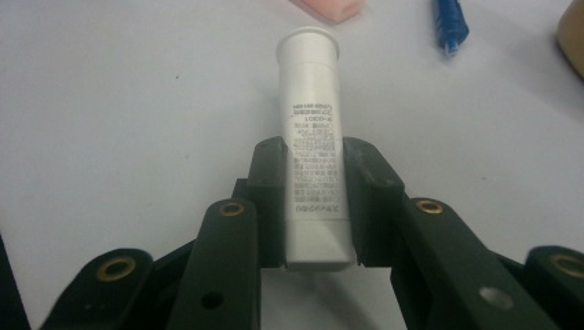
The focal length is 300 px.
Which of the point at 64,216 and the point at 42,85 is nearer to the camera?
the point at 64,216

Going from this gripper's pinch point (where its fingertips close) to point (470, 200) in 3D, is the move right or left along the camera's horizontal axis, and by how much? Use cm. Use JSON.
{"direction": "right", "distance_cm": 6.1}

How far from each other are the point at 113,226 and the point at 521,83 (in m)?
0.20

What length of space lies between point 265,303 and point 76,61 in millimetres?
153

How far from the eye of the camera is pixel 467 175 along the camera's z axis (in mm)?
122

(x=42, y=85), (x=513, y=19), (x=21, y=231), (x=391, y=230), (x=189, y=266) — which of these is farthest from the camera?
(x=513, y=19)

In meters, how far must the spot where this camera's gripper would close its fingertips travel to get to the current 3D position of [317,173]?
0.02

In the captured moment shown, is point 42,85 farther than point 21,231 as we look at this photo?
Yes

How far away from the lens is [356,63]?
155 millimetres

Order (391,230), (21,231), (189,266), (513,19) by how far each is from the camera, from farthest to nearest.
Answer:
1. (513,19)
2. (21,231)
3. (391,230)
4. (189,266)

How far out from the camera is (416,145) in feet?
0.42

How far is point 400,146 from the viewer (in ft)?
0.42

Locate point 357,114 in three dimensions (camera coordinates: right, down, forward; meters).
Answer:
(0.030, -0.023, 0.138)

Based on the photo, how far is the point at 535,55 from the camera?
162 mm

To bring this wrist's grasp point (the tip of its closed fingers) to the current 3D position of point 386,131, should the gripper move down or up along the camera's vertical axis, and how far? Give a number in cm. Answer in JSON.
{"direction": "up", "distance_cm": 2.2}

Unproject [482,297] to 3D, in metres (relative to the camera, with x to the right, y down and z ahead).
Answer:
(0.030, 0.021, 0.047)

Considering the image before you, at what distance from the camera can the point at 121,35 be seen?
0.17 metres

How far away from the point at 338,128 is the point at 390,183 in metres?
0.03

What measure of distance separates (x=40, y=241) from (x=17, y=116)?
67 millimetres

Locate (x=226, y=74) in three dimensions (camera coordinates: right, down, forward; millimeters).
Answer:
(-33, -45, 150)

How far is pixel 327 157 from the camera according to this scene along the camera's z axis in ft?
0.30

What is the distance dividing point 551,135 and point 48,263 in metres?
0.21

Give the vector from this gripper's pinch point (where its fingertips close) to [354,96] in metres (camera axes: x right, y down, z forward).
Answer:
(0.021, -0.039, 0.031)

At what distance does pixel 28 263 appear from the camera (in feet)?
0.34

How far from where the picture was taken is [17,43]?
160 millimetres

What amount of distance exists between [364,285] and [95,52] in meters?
0.17
